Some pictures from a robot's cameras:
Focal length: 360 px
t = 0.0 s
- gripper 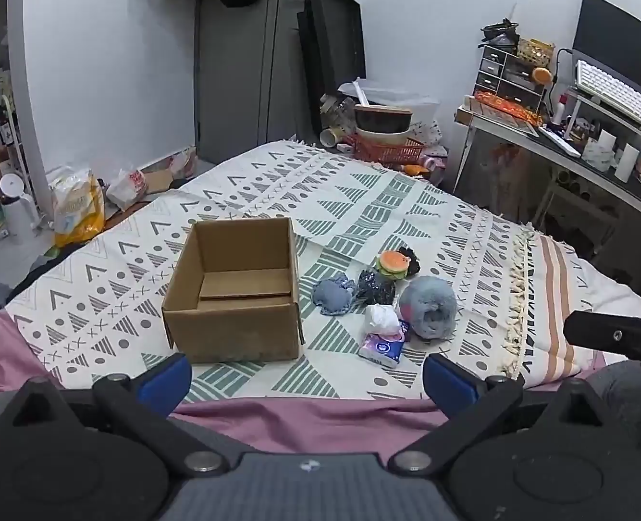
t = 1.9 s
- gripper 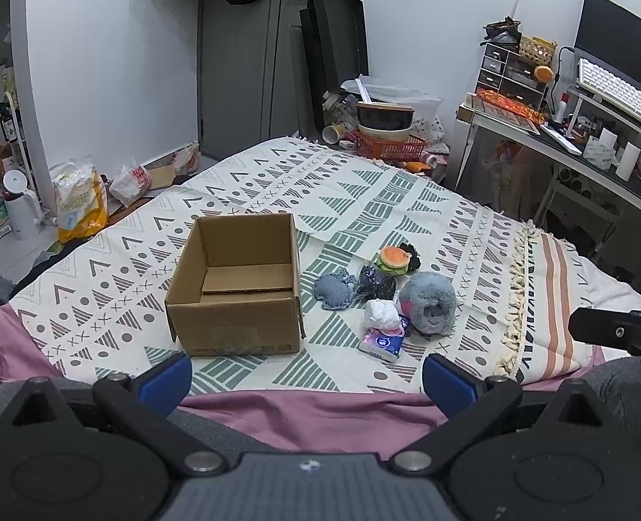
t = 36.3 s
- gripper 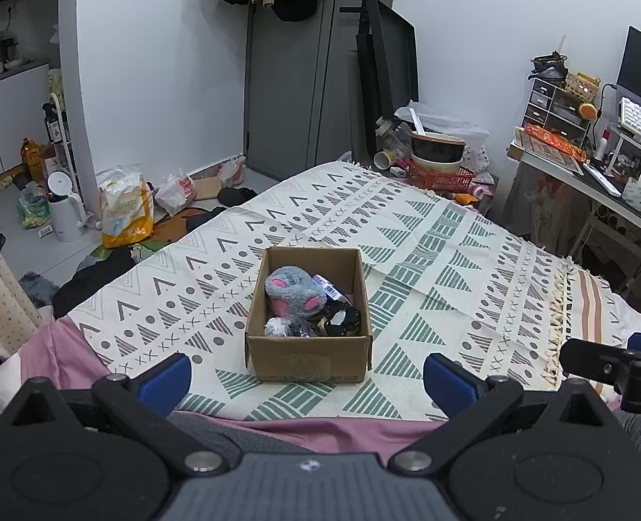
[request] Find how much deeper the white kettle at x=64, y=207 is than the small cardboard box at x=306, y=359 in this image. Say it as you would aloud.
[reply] eighty centimetres
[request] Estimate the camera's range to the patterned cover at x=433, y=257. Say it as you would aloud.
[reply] seventy-two centimetres
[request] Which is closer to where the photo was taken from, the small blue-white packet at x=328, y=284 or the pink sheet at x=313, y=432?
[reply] the pink sheet
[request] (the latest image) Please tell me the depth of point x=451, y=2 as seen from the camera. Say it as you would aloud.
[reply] ninety-nine centimetres
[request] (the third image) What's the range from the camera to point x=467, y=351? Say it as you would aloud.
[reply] fifty-four centimetres
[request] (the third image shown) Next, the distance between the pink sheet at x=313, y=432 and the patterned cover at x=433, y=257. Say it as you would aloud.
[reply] forty-six centimetres
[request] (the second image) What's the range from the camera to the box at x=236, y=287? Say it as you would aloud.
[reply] fifty-four centimetres
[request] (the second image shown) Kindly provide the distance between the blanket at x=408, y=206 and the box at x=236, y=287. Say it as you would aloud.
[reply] forty-three centimetres
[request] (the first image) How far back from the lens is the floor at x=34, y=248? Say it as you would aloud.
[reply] one hundred fifteen centimetres
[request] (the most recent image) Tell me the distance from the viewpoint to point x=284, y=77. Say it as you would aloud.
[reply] one hundred fifty-nine centimetres
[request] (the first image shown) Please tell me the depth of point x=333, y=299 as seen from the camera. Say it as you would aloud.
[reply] fifty-one centimetres
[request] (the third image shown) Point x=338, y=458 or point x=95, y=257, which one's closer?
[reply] point x=338, y=458
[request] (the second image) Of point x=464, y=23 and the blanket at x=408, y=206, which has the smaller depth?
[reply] the blanket at x=408, y=206
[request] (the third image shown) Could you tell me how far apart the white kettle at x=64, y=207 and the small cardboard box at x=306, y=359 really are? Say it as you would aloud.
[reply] one hundred thirty-eight centimetres
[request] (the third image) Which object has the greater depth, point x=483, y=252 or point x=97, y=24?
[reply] point x=97, y=24
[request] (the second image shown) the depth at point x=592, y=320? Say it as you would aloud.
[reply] fifteen centimetres
